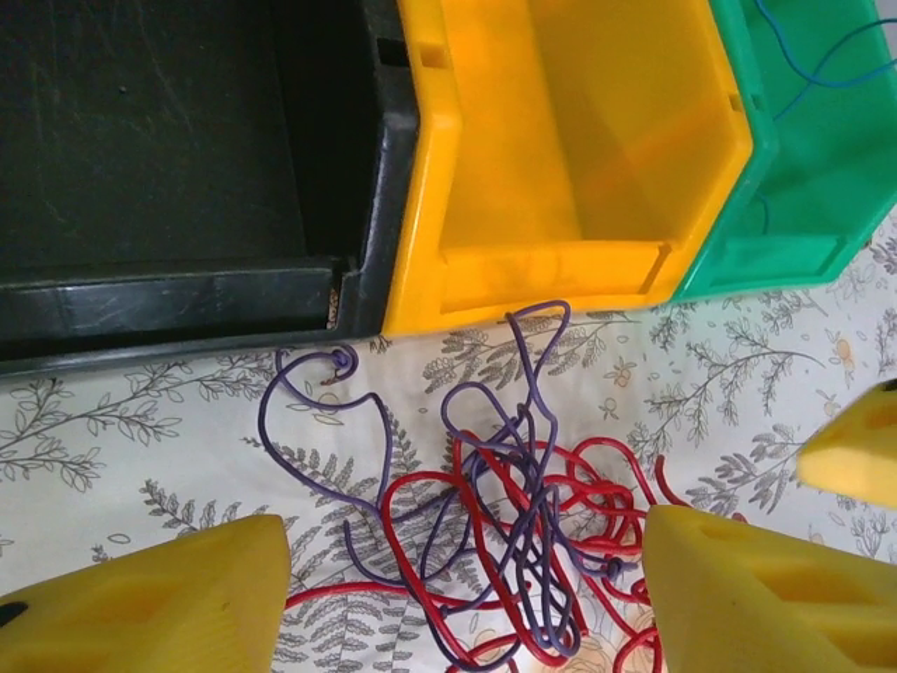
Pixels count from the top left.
**Quick one: gripper-relative move to the black rectangular plastic bin located at (x=206, y=154), all three components, in cm?**
8.2 left / 4.8 up / 11.3 forward

**If the gripper moves 34 cm in the direction it points, is it still short of the green plastic bin located at (x=799, y=216), or not? (Y/N)**
N

**Still short of the yellow bin located at (x=583, y=143) after the jaws advance 7.4 cm straight ahead? (Y/N)**
Y

**To line the hand up with the green plastic bin located at (x=799, y=216), how far left or right, and how far up or down, in cm?**
17.3 right / 0.7 up

